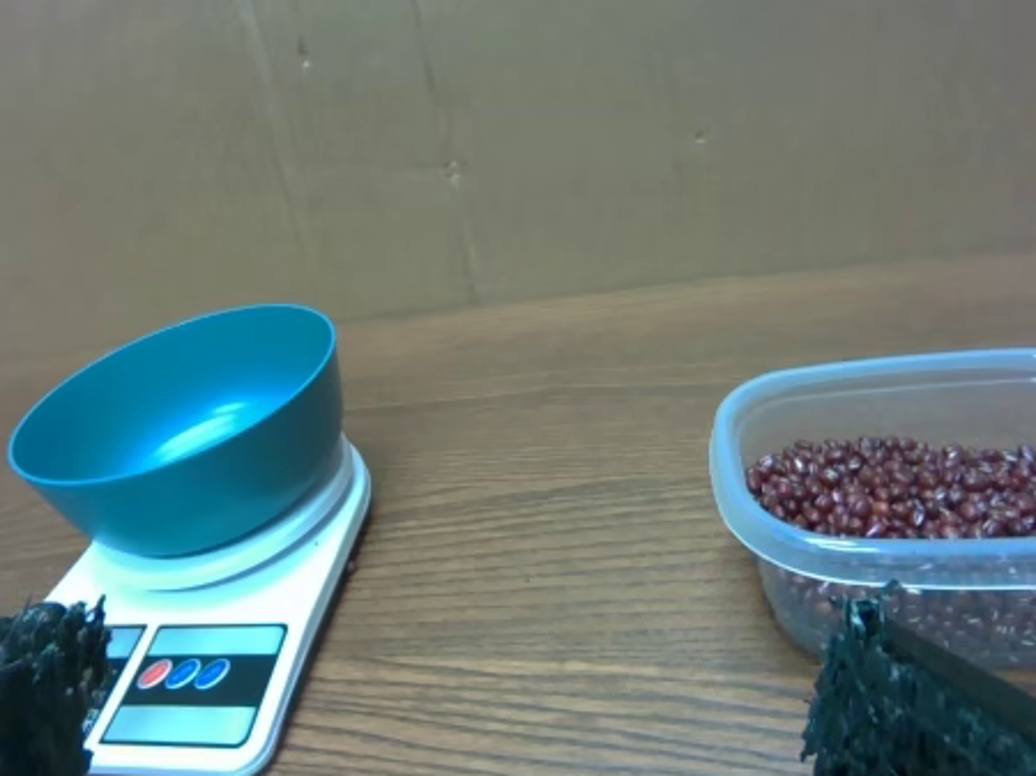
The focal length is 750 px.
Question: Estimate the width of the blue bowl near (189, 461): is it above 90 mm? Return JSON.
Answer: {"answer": true}

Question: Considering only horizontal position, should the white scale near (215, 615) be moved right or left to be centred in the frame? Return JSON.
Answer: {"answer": "right"}

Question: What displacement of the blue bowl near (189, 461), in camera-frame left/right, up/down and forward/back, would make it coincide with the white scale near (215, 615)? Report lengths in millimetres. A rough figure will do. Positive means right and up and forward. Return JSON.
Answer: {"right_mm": 1, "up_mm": -74, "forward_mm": 28}

